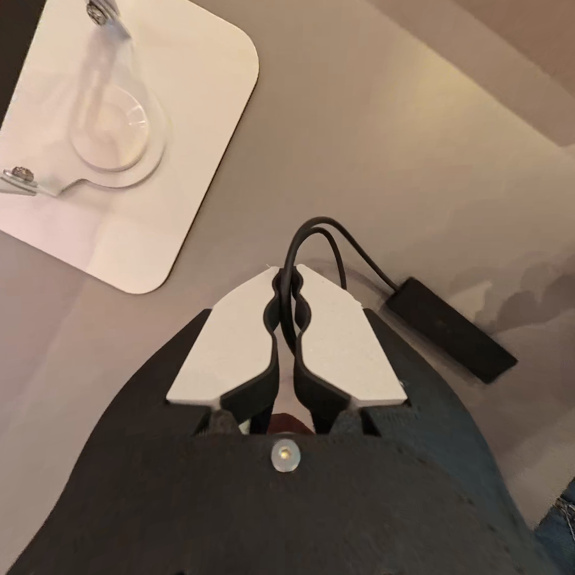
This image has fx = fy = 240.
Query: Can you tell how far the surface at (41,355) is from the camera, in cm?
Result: 21.8 centimeters
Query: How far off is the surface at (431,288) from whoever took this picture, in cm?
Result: 20.6 centimeters
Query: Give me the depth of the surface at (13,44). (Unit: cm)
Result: 19.2 centimeters
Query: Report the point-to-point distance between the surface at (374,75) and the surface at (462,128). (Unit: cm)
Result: 8.2 centimeters
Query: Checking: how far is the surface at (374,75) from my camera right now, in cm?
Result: 19.0 centimeters
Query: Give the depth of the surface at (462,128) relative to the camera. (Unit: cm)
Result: 19.3 centimeters
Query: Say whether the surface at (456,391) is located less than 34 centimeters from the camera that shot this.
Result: yes
